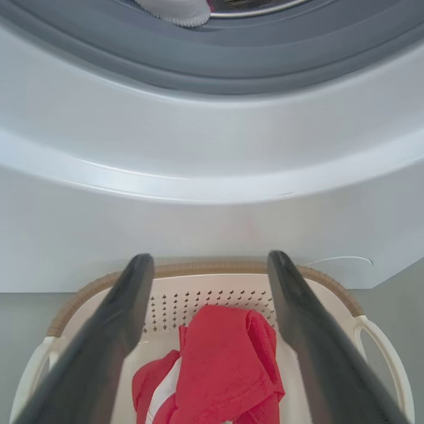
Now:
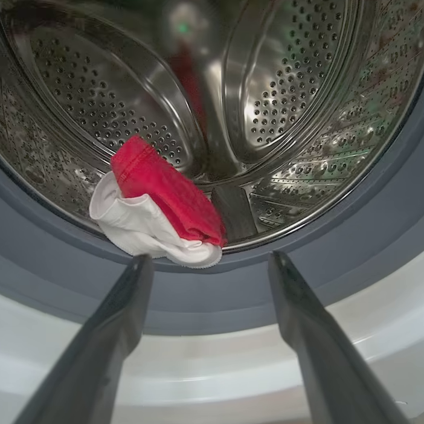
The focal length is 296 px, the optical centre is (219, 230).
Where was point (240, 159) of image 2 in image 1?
out of view
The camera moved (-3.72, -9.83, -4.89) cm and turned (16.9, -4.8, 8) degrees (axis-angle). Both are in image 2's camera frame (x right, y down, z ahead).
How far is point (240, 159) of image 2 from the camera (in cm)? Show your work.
Match in image 1: out of view, so can't triangulate
Estimated depth ≈ 47.3 cm
